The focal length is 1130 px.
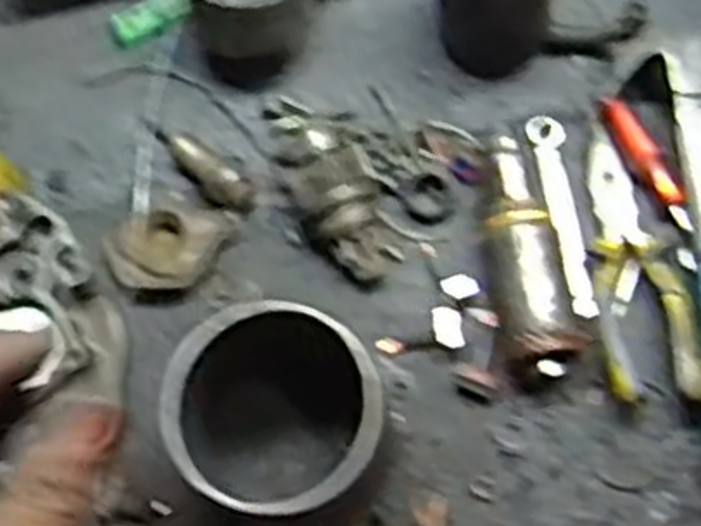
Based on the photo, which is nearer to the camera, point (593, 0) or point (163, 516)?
point (163, 516)

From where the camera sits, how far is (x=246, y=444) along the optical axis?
0.695 metres

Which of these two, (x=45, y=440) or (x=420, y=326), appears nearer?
(x=45, y=440)

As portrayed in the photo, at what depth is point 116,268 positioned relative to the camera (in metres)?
0.706

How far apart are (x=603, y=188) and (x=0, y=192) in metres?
0.366

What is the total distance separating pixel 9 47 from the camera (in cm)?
78.1

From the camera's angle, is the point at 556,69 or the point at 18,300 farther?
the point at 556,69

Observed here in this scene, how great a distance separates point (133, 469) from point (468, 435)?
0.200 meters

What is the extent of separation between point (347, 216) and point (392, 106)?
0.099m

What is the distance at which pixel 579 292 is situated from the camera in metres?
0.685

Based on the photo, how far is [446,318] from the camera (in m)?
0.677

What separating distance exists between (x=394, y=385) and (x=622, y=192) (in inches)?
7.34

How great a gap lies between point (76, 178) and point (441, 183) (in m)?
0.238

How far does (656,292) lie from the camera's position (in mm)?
670

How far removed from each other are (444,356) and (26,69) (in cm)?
34.1

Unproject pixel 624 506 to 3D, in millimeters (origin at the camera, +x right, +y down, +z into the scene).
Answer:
(158, 141, 650)

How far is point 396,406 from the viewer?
2.252 ft

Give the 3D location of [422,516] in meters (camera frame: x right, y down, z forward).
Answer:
(0.042, 0.147, 0.657)

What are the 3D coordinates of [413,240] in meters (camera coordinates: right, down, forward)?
(0.040, -0.014, 0.720)

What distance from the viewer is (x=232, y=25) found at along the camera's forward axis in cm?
74.5

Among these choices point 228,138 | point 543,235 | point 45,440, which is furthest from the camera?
point 228,138

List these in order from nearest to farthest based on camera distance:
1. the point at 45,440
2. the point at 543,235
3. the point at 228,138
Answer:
the point at 45,440, the point at 543,235, the point at 228,138

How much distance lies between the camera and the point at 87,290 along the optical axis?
686 millimetres
